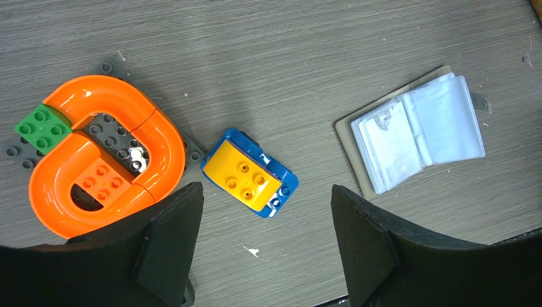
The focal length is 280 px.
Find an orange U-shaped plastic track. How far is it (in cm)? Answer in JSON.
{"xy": [96, 153], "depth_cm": 24.4}
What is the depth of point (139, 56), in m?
0.262
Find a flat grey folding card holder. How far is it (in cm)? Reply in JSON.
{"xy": [415, 134], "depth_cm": 32.7}
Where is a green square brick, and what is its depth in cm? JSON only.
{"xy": [41, 125], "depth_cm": 23.0}
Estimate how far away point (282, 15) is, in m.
0.282
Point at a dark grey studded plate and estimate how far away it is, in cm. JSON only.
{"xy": [115, 131], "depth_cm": 25.8}
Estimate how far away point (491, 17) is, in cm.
33.1
